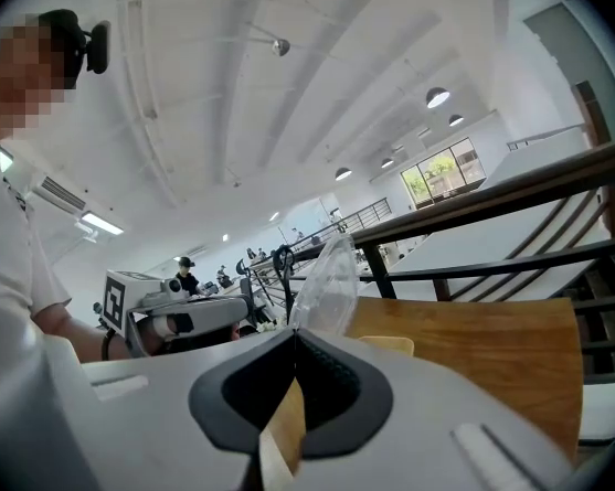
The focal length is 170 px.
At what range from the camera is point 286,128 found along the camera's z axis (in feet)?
13.03

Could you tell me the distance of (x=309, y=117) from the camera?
393.4 centimetres

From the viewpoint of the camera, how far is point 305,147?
5326mm

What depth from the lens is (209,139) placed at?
295.8 cm

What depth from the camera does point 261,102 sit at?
276.2 cm

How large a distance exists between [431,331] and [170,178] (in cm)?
471.5

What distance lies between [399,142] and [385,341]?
765.6cm

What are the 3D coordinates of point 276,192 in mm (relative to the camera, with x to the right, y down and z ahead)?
(-1059, -1843, 5581)

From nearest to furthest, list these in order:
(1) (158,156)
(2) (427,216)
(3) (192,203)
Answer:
(2) (427,216)
(1) (158,156)
(3) (192,203)

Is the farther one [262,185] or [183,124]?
[262,185]

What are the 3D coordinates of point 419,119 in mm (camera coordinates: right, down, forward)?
(4107, -4593, 4669)

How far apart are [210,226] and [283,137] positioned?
343.0 centimetres

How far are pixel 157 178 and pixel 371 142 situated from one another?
24.259 ft

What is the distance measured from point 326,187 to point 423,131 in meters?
4.30

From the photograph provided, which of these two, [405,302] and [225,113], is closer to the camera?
[405,302]

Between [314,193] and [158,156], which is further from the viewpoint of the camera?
[314,193]

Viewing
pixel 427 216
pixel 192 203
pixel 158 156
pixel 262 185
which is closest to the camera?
pixel 427 216

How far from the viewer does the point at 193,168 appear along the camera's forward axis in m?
3.47

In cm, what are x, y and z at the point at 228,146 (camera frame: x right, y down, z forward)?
(-181.7, -233.1, 332.4)

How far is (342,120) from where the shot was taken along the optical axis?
4373mm

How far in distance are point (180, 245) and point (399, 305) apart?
548.9 centimetres

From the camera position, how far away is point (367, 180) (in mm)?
7393

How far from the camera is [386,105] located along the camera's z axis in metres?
4.10
